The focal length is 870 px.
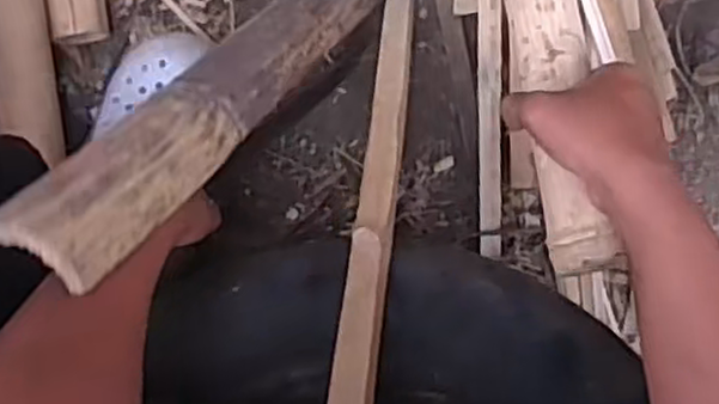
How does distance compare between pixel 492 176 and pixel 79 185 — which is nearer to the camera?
pixel 79 185

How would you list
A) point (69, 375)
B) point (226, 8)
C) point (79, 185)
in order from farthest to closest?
point (226, 8), point (79, 185), point (69, 375)

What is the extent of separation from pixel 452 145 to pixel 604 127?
1.126ft

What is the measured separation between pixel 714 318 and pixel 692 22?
472 millimetres

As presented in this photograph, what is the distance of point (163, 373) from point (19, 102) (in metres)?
0.297

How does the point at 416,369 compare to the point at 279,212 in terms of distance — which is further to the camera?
the point at 279,212

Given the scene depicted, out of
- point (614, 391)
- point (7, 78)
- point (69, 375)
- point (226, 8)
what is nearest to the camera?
point (69, 375)

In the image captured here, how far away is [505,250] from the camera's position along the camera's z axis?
832mm

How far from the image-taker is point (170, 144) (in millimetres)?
523

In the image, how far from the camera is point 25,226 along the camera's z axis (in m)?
0.427

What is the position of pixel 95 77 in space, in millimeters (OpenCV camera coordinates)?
(-256, -121, 855)

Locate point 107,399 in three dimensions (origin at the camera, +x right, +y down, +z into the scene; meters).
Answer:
(-0.115, 0.090, 0.397)

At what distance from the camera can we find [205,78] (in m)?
0.590

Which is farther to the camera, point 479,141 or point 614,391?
point 479,141

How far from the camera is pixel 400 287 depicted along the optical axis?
631mm

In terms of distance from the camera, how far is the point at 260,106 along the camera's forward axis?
0.610 metres

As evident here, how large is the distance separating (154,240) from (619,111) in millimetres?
278

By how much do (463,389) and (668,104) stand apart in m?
0.367

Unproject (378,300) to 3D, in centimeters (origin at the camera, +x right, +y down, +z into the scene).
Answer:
(1.3, 6.8, 59.6)

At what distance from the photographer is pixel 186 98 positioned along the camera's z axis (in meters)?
0.565

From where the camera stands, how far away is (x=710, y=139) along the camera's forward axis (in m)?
0.828

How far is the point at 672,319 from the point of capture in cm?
45.2

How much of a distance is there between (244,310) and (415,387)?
13.8 centimetres
